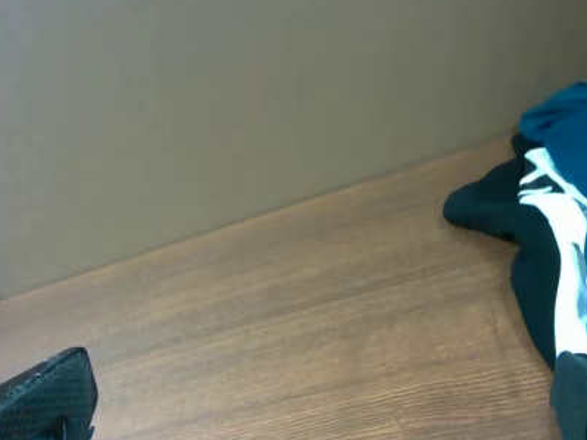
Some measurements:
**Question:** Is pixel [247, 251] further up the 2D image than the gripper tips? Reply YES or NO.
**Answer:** YES

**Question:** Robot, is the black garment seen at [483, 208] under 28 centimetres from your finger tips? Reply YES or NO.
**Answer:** NO

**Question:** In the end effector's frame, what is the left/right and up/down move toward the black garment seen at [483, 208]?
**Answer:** right by 13.6 centimetres, then down by 12.0 centimetres

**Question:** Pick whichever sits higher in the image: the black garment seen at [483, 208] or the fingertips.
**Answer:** the black garment seen at [483, 208]

